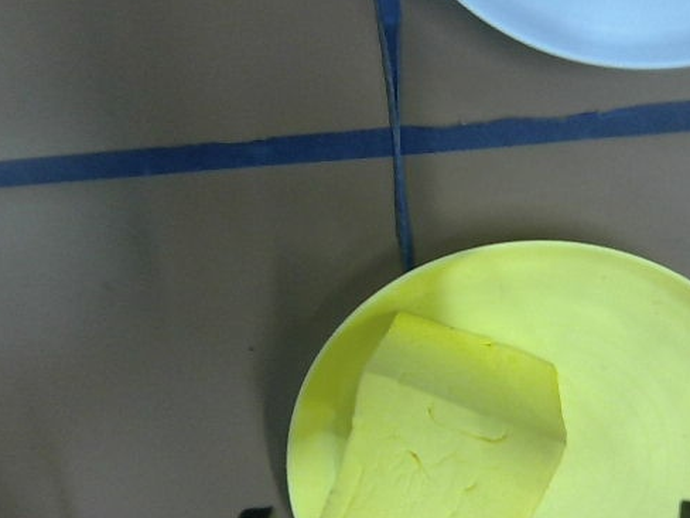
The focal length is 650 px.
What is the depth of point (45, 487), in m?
0.306
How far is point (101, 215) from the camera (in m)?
0.274
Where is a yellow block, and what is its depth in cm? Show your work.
Pixel: (444, 452)
Edge pixels: (351, 421), (546, 492)
Apparent size = sqrt((546 - 351)^2 + (492 - 421)^2) = 208 px
True size: about 6.4 cm
Distance from the camera = focal length * true size / apparent size = 650 * 6.4 / 208 = 20.0 cm
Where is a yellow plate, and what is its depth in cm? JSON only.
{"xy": [676, 411], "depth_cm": 24.8}
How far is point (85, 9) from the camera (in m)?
0.253
